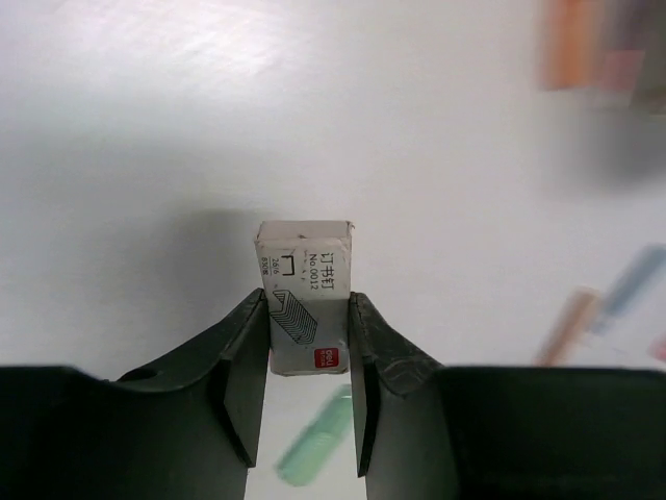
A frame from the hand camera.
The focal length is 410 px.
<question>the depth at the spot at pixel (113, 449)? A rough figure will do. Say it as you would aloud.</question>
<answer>five centimetres</answer>
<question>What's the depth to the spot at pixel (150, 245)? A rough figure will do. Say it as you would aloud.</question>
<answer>twenty-one centimetres</answer>
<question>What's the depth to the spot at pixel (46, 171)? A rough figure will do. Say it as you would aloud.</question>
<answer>eighteen centimetres</answer>
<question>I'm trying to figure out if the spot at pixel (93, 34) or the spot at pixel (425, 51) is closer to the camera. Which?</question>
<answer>the spot at pixel (93, 34)</answer>
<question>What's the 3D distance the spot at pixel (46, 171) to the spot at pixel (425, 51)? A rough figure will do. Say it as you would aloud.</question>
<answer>twenty centimetres</answer>
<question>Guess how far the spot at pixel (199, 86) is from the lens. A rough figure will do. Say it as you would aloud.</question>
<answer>nineteen centimetres</answer>
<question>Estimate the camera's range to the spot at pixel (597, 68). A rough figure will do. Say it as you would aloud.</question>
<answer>twenty-six centimetres</answer>
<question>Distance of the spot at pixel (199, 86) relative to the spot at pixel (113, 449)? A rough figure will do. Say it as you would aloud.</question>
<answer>eighteen centimetres</answer>
